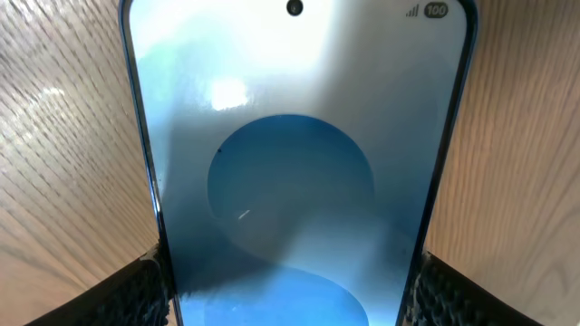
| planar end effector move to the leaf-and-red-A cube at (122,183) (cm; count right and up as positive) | Not visible |
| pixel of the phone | (294,182) |
